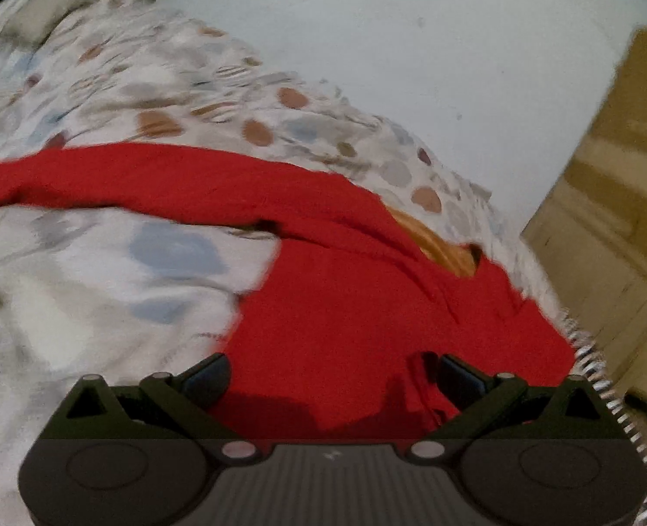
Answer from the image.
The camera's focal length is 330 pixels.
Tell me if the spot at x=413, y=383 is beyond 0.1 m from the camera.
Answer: Yes
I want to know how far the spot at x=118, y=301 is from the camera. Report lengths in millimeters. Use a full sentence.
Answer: Looking through the camera, the spot at x=118, y=301 is about 151 mm away.
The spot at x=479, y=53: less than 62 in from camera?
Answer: Yes
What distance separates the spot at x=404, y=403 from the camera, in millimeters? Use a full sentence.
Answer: The distance from the camera to the spot at x=404, y=403 is 174 mm.
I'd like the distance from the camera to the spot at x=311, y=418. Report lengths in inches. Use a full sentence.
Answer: Looking through the camera, the spot at x=311, y=418 is about 5.7 in away.
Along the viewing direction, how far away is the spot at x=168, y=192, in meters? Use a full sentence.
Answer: The depth of the spot at x=168, y=192 is 0.239 m.
